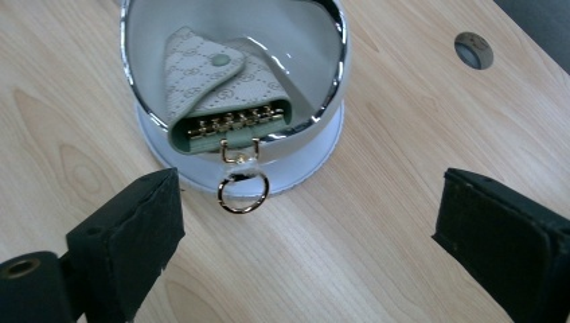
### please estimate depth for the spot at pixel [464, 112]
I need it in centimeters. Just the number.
29.3

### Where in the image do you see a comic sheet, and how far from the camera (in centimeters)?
Comic sheet not found.

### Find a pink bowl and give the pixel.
No pink bowl in this image.

